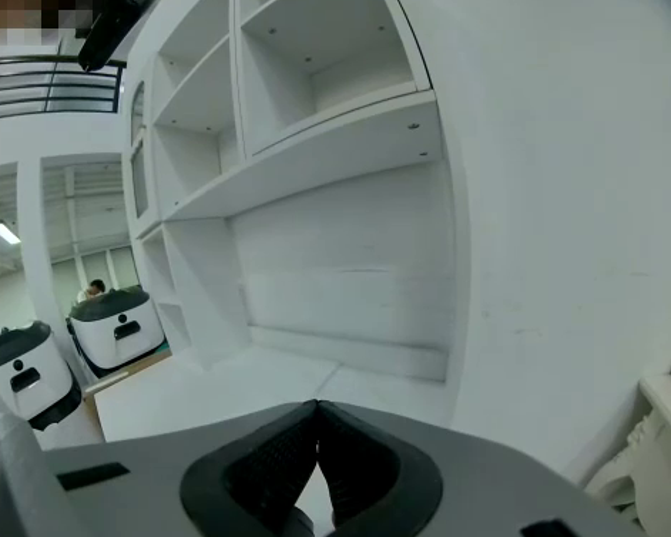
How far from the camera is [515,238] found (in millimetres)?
363

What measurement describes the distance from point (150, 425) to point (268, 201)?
690 millimetres

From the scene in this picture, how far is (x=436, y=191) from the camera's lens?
416 mm

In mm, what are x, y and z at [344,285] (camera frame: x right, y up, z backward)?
(22, -43, -549)

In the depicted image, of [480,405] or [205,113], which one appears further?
[205,113]

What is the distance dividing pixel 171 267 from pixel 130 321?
2.732 feet

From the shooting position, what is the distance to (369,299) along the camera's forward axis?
0.52 meters

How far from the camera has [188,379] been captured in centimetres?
53.9

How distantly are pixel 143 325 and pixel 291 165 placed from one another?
130.7 cm

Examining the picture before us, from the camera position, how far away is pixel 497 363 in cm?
39.9

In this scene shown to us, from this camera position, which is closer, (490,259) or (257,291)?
(490,259)

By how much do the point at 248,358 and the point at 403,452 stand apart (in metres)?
0.71

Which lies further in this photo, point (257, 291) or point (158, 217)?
point (257, 291)

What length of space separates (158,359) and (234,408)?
77.2cm

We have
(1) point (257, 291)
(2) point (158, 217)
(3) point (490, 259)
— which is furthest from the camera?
(1) point (257, 291)

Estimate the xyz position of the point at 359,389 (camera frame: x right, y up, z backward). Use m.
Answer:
(0.061, -0.288, -0.464)

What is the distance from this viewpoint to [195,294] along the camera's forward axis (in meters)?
0.58

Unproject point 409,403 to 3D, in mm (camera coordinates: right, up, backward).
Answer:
(166, -288, -400)

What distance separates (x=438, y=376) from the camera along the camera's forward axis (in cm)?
45.4

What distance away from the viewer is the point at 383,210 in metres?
0.47

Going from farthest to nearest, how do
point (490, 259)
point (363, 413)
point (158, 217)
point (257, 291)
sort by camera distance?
1. point (257, 291)
2. point (158, 217)
3. point (490, 259)
4. point (363, 413)

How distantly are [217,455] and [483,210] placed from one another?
20.05 inches

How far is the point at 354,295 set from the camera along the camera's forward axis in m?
0.54
